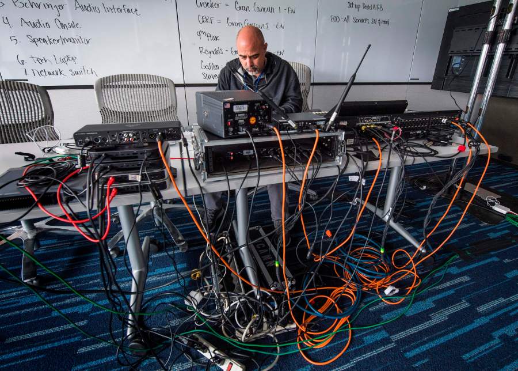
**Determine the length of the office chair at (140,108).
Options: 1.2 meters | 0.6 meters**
1.2 meters

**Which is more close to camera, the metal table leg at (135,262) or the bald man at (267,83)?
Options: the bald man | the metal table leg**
the metal table leg

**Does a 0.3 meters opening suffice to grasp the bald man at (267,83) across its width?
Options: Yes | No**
No

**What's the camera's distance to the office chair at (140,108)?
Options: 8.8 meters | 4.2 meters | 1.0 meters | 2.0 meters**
2.0 meters

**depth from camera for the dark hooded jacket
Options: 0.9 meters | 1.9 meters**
1.9 meters

